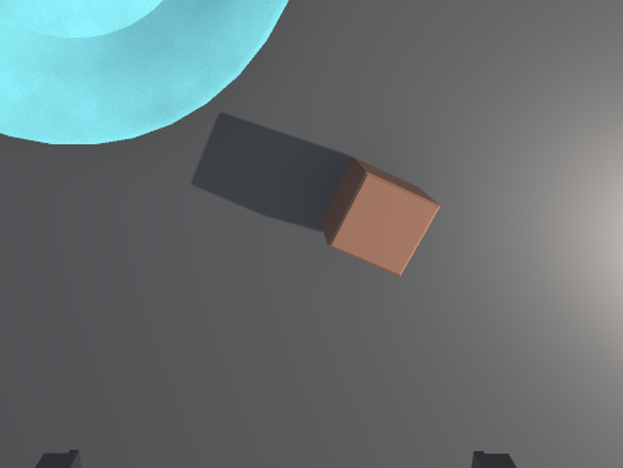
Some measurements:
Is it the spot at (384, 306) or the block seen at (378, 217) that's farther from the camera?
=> The spot at (384, 306) lies farther out.
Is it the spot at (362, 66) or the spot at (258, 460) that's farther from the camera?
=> The spot at (258, 460) lies farther out.
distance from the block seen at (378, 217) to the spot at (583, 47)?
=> The distance is about 0.124 m.
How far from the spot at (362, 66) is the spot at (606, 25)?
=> It comes to 0.110 m.
